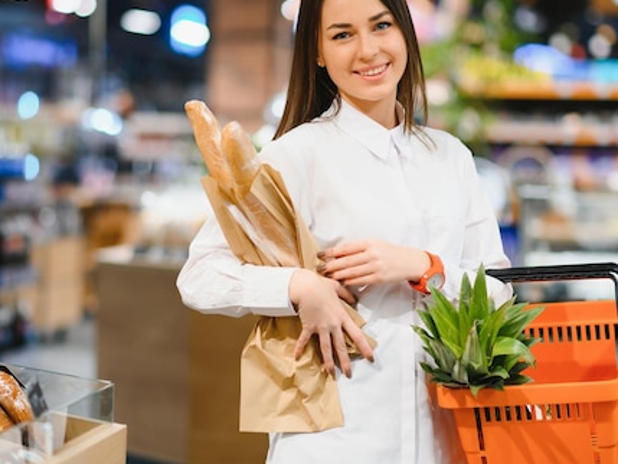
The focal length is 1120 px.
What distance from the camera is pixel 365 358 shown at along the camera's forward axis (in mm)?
1899

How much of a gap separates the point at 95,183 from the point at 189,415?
7.84m

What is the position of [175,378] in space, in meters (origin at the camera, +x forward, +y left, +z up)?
(5.08, 0.61, -0.66)

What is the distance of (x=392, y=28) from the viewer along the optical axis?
1.97m

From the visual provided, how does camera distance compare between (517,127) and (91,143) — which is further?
(91,143)

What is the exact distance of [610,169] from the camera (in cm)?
1082

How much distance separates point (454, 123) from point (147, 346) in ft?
14.7

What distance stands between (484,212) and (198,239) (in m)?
0.54

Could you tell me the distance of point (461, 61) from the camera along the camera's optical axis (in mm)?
9541

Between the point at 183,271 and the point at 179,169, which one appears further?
the point at 179,169

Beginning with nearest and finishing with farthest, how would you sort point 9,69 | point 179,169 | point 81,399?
point 81,399 → point 179,169 → point 9,69

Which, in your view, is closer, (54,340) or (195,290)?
(195,290)

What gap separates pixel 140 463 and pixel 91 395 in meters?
3.56

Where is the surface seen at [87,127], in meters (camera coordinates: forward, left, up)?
(13.71, 2.70, 1.27)

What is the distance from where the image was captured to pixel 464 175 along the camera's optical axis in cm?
208

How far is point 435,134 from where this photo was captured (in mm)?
2111

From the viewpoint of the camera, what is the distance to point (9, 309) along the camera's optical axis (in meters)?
8.43

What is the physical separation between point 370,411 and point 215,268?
359 millimetres

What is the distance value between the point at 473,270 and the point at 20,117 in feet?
32.9

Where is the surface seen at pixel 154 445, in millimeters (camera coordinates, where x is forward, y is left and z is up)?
(5176, 709, -984)

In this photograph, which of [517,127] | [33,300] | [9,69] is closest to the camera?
[33,300]

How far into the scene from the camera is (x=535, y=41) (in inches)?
432

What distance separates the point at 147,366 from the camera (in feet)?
17.0
